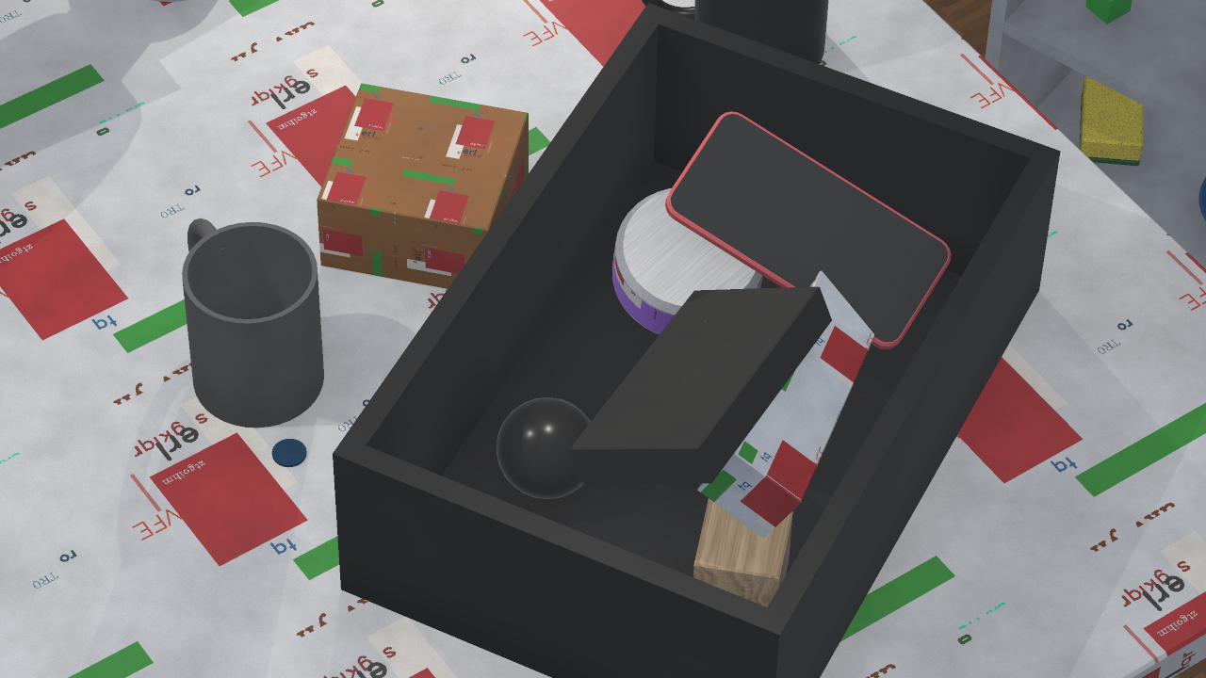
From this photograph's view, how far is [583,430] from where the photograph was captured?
7.025 ft

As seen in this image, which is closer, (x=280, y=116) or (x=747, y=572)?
(x=747, y=572)

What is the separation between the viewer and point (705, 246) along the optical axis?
2.170 metres

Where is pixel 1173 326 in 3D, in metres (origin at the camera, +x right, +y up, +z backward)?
(0.334, 0.007, -2.264)

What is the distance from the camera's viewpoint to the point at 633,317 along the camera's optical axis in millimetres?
2179

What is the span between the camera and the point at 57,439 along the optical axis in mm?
2197

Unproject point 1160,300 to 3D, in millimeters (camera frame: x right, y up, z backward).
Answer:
(328, 22, -2277)

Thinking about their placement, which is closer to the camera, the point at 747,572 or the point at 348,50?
the point at 747,572

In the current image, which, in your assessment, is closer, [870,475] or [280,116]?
[870,475]

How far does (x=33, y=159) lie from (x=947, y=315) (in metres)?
0.588

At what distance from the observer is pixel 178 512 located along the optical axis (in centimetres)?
216.4

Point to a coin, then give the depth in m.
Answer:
[288,452], 2.191 m

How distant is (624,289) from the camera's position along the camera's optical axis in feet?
7.114

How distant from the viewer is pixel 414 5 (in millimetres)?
2428

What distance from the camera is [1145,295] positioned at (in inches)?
89.75

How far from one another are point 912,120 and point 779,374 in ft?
0.721

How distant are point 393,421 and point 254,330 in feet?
0.384

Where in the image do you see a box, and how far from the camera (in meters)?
(701, 386), 2.050 meters

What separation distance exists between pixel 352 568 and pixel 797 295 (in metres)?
0.285
